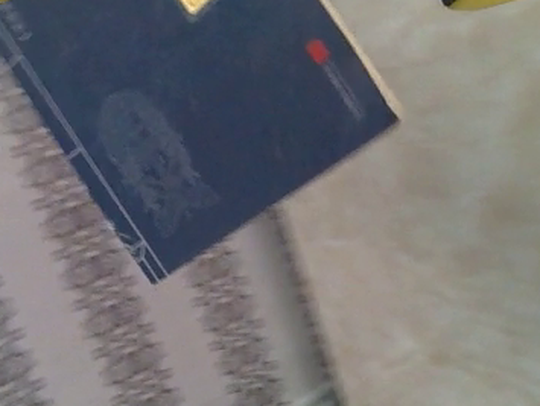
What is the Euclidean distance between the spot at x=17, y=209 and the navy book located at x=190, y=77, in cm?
45.2 centimetres
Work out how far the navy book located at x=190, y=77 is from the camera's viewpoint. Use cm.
22.8 centimetres
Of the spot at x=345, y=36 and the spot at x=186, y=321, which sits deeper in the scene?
The spot at x=186, y=321
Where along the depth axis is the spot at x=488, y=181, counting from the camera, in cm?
43.6 centimetres
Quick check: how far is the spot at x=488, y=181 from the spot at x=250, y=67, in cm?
27.4 centimetres
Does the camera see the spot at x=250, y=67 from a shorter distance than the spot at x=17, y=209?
Yep
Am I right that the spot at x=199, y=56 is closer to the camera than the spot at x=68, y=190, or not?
Yep
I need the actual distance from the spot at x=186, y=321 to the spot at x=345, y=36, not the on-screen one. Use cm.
56.1 centimetres
